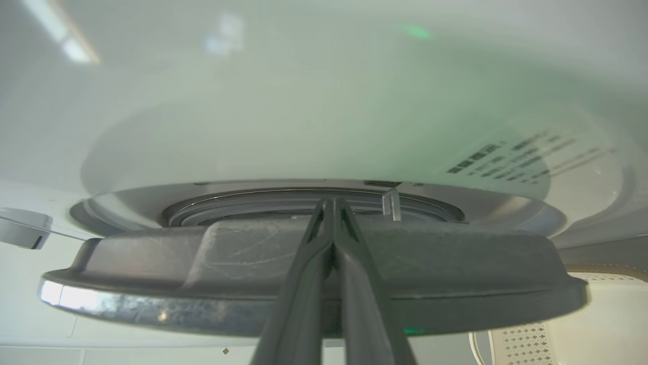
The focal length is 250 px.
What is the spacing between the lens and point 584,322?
364mm

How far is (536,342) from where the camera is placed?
390mm

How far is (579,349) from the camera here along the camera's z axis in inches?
14.39

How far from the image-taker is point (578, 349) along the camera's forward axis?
0.366 meters

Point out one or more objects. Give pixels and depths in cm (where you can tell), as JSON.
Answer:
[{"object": "basket", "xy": [597, 315], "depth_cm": 34.8}, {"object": "washing machine door", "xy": [152, 258]}]

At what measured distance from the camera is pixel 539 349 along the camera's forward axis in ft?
1.272
